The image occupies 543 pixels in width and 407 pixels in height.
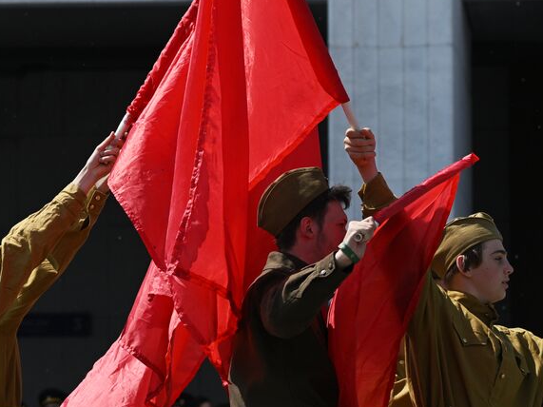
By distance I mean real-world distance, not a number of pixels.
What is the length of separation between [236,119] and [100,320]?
1983cm

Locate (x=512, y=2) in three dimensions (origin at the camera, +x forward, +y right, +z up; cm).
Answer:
(1917, 230, 193)

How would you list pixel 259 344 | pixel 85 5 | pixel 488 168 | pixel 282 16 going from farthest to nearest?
pixel 488 168 > pixel 85 5 > pixel 282 16 > pixel 259 344

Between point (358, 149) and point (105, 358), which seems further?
point (105, 358)

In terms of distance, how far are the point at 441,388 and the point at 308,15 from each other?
4.79ft

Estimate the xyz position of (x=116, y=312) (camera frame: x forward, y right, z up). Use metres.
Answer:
(26.92, -2.11, -1.48)

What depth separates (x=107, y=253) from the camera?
2696 centimetres

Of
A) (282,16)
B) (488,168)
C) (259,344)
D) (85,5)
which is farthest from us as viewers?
(488,168)

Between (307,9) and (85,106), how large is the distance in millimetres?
20238

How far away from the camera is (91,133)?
27.4 m

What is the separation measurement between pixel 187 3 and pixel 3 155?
894 centimetres

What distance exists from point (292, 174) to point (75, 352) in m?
20.6

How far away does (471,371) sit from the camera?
6793 millimetres

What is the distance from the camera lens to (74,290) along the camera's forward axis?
88.1 ft

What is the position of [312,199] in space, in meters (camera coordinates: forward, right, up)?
(6.31, 0.13, 0.01)

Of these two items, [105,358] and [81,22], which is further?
[81,22]

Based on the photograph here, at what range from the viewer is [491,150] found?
26987mm

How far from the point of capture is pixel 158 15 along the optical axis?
65.9 ft

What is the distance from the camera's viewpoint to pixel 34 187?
27242 mm

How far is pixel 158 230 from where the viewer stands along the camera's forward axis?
7078 millimetres

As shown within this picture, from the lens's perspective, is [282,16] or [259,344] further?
[282,16]

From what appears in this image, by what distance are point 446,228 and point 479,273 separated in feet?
0.70

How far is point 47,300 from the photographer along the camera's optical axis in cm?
2653
